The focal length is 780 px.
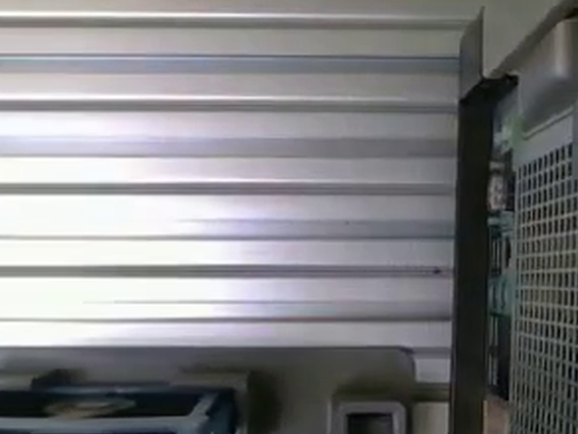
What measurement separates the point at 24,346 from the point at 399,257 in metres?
0.19

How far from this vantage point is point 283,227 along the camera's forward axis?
37.9 cm

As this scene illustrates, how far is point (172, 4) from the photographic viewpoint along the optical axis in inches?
15.32

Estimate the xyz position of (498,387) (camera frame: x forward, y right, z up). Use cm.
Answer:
(33.3, 9.2, -7.5)

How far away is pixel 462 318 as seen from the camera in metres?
0.36

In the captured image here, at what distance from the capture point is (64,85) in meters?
0.39

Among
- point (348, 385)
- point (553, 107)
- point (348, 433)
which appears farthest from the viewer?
point (348, 385)

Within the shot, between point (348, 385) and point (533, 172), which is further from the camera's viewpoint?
point (348, 385)

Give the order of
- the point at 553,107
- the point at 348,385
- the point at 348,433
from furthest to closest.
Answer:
the point at 348,385, the point at 348,433, the point at 553,107

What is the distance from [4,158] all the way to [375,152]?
17.9 centimetres

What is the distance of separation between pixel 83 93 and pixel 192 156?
0.198 feet

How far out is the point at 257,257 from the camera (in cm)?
37.8

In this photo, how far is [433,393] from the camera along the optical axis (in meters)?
0.37

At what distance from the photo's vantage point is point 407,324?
37.5cm

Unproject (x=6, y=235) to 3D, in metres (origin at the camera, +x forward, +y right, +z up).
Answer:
(0.380, -0.136, -0.010)

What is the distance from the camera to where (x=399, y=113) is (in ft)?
1.26

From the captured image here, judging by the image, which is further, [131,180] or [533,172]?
[131,180]

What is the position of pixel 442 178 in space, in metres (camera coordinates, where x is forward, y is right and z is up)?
(0.381, 0.074, 0.018)

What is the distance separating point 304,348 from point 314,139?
0.10 meters

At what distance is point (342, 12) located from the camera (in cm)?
38.8

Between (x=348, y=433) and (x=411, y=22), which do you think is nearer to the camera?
(x=348, y=433)

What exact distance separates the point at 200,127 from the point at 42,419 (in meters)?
0.17

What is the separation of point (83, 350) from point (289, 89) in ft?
0.52
